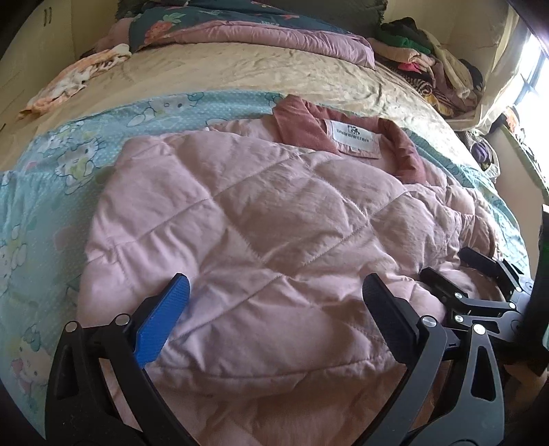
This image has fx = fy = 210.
> Need depth of the pink quilted jacket seen at (x=261, y=220) from the camera.
(1) 4.8 inches
(2) 29.8 inches
(3) 8.9 inches
(4) 16.3 inches
1
> What's the depth to point (x=284, y=375)?
(1) 2.8 inches
(2) 11.0 inches
(3) 5.6 inches
1
> How far off is point (x=260, y=348) from whoever took this picture?
(1) 1.9 inches
(2) 3.0 inches
2
> what is distance between the pink quilted jacket seen at (x=261, y=220) and point (x=330, y=364)
(1) 3.4 inches
(2) 0.6 inches
(3) 1.1 inches
(4) 1.9 inches
1
> Which is at less depth: point (x=248, y=170) or point (x=261, y=326)?
(1) point (x=261, y=326)
(2) point (x=248, y=170)
1
